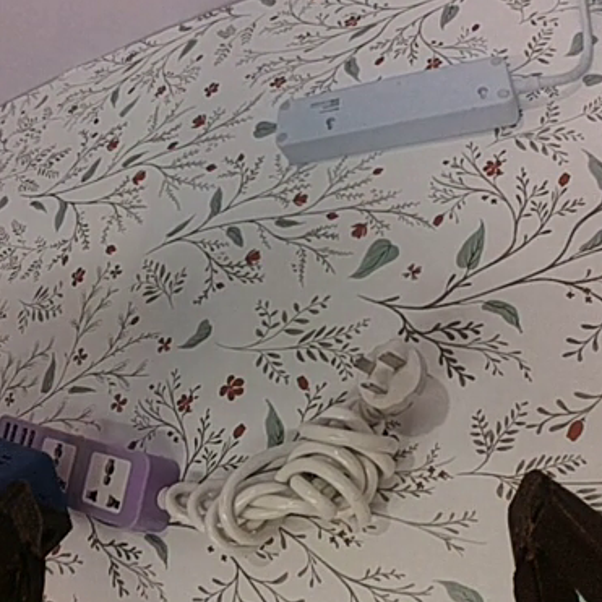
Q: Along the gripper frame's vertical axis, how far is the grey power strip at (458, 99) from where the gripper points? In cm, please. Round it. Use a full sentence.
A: In the wrist camera image, the vertical offset of the grey power strip at (458, 99) from the gripper's pointing line is 2 centimetres up.
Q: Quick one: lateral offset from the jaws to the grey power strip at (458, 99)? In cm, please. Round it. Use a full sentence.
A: In the left-right direction, the grey power strip at (458, 99) is displaced from the claw by 12 centimetres to the right.
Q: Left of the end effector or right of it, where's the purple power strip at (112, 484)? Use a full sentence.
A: Aligning the TCP with the purple power strip at (112, 484) requires a shift to the left.
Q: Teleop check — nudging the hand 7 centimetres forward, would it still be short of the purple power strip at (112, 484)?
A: yes
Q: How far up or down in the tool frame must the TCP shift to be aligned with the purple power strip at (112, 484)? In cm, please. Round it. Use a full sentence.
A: The TCP, moving up or down in the tool frame to center on the purple power strip at (112, 484), needs to go 18 centimetres down.
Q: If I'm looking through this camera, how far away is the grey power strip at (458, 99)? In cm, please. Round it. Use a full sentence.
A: The z-distance from the camera to the grey power strip at (458, 99) is 34 centimetres.
